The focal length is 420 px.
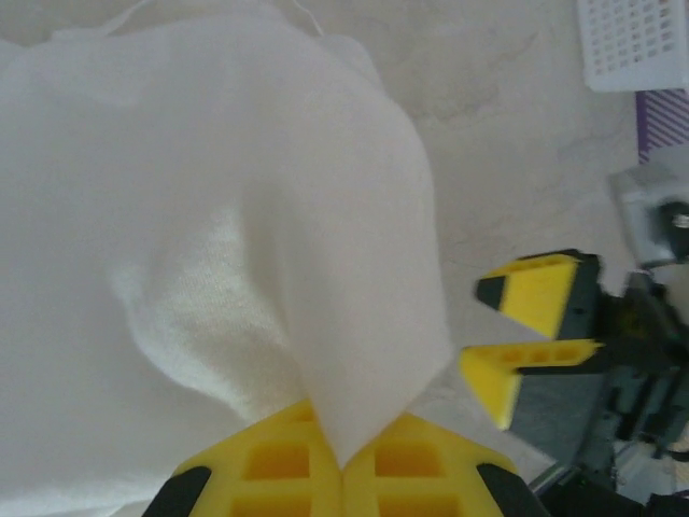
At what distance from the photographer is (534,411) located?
7.43 inches

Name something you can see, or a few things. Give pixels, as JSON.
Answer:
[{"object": "t-shirt", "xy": [216, 215]}]

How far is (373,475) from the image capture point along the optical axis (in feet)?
0.201

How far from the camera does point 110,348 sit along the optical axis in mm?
180

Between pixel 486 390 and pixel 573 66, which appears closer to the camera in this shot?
pixel 486 390

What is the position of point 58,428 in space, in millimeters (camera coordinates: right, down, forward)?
(-118, 71, 176)

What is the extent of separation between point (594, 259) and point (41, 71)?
300 millimetres

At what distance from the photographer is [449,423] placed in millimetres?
357

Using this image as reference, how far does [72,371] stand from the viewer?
0.178m

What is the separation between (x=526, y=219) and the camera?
0.419m

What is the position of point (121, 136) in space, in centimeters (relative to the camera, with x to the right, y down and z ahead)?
(-8.9, -5.1, 17.2)

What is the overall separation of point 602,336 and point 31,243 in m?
0.304

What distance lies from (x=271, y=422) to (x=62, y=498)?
163 millimetres

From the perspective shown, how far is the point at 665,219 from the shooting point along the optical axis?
0.588ft

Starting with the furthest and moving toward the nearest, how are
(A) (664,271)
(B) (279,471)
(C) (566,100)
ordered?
(C) (566,100) > (A) (664,271) > (B) (279,471)

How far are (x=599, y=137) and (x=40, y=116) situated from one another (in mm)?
557

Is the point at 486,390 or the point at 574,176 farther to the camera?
the point at 574,176

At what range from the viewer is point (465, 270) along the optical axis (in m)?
0.366
